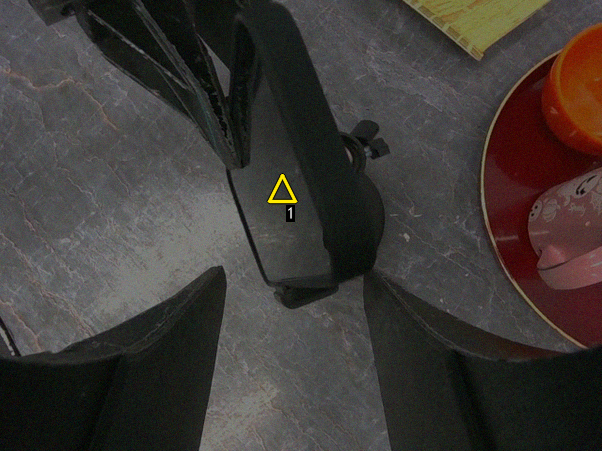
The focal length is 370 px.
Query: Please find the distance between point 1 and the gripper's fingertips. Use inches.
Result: Distance is 1.8 in.
